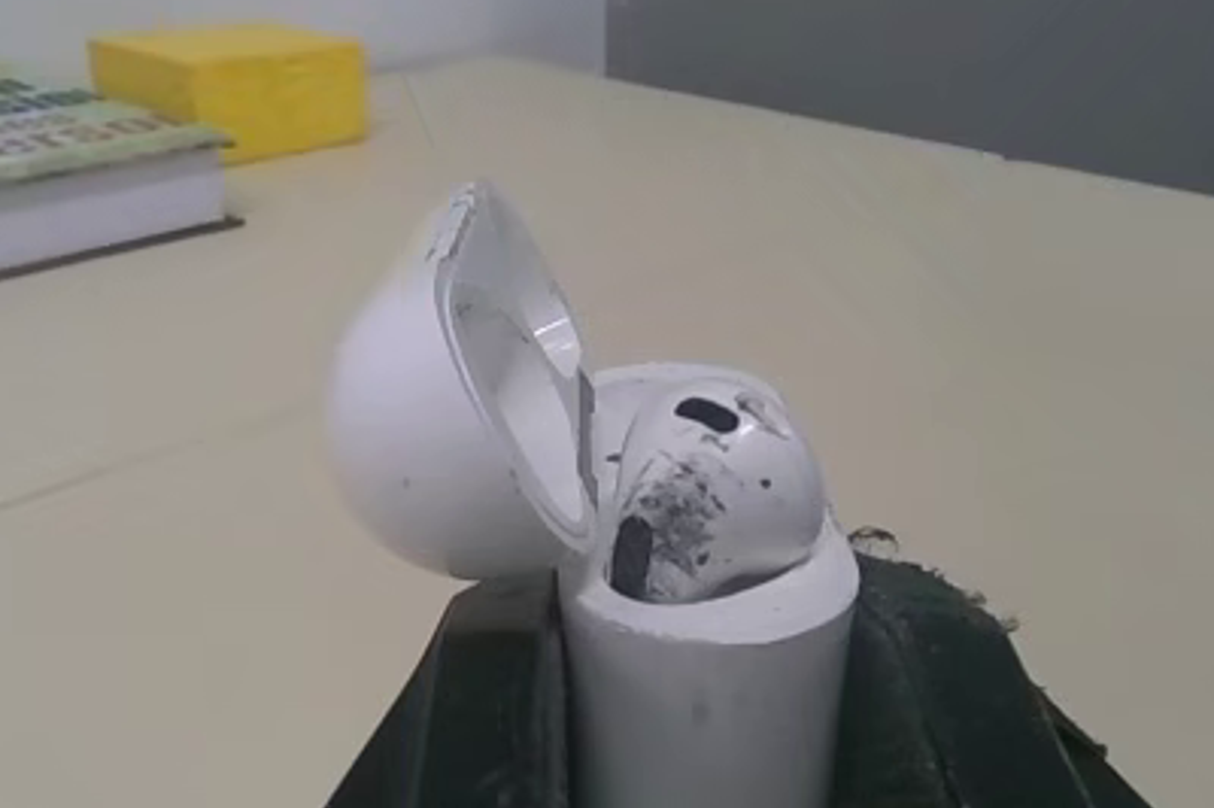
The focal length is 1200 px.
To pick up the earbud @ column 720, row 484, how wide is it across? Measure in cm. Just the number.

1.4

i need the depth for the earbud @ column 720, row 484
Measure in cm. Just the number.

7.6

